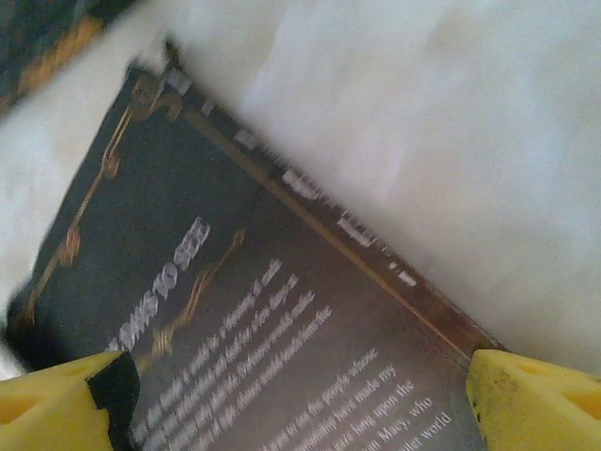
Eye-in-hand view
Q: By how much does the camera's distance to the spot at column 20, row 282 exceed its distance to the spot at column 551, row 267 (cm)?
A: 7.5
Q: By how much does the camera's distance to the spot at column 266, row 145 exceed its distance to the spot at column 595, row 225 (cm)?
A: 2.4
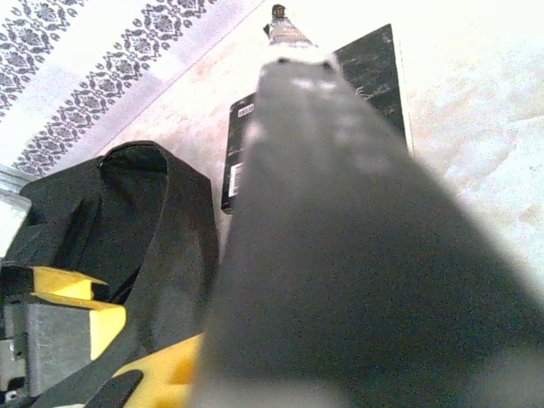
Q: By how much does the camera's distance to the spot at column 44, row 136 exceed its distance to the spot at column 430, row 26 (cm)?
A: 43.3
